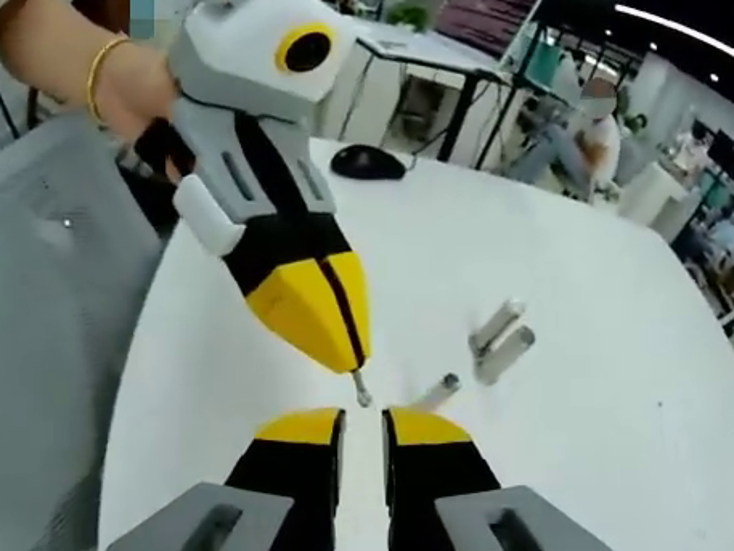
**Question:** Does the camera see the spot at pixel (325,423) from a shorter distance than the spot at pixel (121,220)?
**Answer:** yes

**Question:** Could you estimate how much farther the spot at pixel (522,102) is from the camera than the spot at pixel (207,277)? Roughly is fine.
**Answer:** about 154 centimetres

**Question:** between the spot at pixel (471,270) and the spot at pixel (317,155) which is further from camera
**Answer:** the spot at pixel (317,155)

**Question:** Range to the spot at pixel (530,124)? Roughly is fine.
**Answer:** about 222 centimetres

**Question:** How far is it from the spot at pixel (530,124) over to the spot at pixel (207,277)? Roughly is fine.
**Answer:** about 266 centimetres

